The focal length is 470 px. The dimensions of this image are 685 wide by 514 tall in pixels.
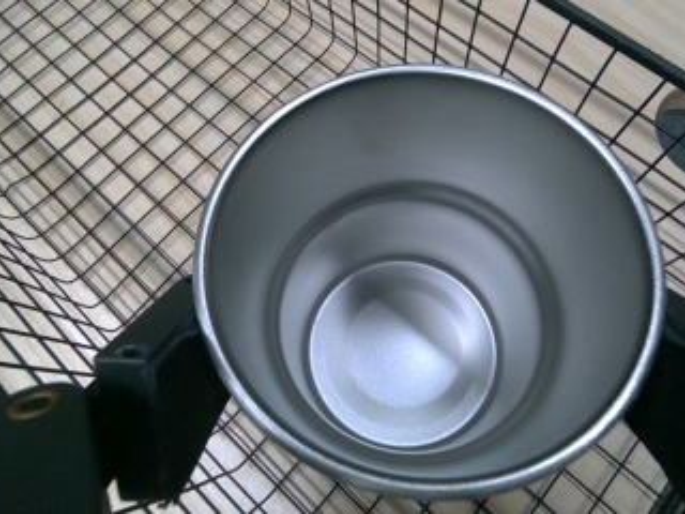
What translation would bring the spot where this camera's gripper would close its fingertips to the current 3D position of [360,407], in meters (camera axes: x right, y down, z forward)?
(-0.011, 0.030, 0.001)

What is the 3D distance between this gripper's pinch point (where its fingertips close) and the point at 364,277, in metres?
0.012

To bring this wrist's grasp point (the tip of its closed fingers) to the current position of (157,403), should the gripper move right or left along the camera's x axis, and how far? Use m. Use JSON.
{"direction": "left", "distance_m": 0.040}

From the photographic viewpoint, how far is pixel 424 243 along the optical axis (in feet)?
0.364

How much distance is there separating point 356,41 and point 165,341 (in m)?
0.169

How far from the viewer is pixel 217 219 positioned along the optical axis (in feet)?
0.252

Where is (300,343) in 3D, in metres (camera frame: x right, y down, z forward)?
(-0.010, 0.021, 0.111)

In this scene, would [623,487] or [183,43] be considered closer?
[623,487]

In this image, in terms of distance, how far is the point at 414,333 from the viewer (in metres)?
0.120

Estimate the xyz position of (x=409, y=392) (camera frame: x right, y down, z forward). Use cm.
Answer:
(1.7, 3.4, 11.4)

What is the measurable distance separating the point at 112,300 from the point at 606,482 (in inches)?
7.06

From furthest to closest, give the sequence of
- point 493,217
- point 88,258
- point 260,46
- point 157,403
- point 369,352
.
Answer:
1. point 260,46
2. point 88,258
3. point 369,352
4. point 493,217
5. point 157,403

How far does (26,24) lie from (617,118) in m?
0.264

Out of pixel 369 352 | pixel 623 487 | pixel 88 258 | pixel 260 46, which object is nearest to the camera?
pixel 369 352

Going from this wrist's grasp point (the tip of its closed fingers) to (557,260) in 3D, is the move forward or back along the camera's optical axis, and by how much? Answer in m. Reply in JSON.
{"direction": "back", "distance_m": 0.023}

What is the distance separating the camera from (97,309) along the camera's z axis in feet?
0.573

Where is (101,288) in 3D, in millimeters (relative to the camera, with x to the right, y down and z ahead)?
(-89, 12, 177)

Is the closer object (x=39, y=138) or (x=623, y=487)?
(x=623, y=487)

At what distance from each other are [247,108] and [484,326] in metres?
0.137

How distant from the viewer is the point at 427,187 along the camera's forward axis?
0.097 metres

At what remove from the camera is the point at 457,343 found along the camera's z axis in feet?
0.381

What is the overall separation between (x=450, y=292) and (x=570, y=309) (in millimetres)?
34

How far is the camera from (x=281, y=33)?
0.679 feet

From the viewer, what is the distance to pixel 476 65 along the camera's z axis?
0.195 m

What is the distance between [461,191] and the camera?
9.6cm

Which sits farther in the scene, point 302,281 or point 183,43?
point 183,43

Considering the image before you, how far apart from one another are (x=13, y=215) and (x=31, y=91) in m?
0.059
